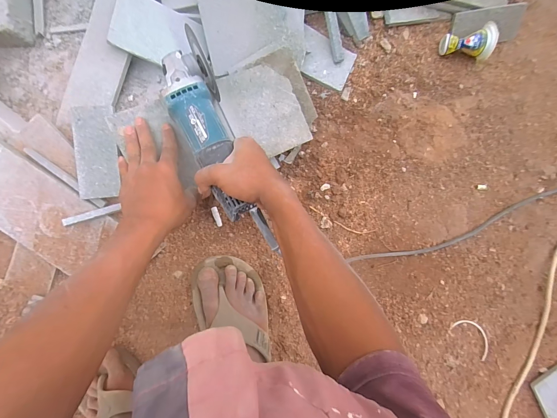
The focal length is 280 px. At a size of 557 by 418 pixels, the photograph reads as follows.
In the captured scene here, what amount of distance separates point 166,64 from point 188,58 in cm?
3.4

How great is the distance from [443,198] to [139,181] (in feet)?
1.793

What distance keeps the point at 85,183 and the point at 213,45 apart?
1.047 ft

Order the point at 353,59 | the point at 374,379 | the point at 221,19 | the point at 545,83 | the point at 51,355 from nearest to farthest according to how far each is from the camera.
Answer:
1. the point at 51,355
2. the point at 374,379
3. the point at 221,19
4. the point at 353,59
5. the point at 545,83

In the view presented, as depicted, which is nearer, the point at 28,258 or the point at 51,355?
the point at 51,355

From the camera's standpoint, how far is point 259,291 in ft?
1.604

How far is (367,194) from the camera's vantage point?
564mm

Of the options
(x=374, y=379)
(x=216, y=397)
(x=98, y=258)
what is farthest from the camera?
(x=98, y=258)

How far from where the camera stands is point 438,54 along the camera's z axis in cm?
62.0

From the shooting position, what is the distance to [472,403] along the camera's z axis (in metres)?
0.550

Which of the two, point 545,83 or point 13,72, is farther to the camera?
point 545,83

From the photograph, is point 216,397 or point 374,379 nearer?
point 216,397

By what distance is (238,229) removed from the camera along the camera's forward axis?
0.519 metres

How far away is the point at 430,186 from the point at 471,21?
1.193ft

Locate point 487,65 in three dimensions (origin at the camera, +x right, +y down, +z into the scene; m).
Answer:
(0.463, -0.318, 0.624)

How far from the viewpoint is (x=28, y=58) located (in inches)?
19.47

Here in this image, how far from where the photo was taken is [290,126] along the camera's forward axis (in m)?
0.499

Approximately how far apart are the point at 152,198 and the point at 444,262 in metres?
0.546

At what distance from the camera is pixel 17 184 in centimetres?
46.0

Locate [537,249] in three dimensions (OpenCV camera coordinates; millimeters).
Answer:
(542, 85, 590)

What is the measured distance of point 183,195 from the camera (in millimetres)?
393

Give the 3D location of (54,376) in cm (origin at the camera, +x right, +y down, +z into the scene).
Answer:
(-17.4, 13.0, 21.9)

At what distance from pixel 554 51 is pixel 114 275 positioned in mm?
966
